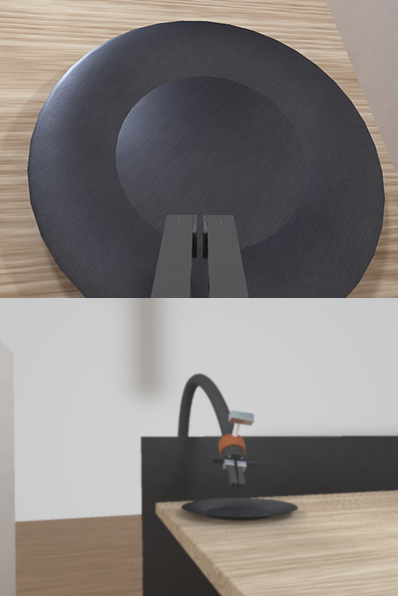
From the lens, the plate @ x=204, y=156 is about 23.5 centimetres away.
The z-distance from the camera to pixel x=141, y=69 is 25.8 centimetres.
Straight-line distance, pixel x=385, y=87 to the plate @ x=204, y=156: 67.9 centimetres.
The image puts pixel x=48, y=209 at a depth of 18.9 centimetres.
Pixel x=385, y=87 lies at roughly 73.0 centimetres from the camera.
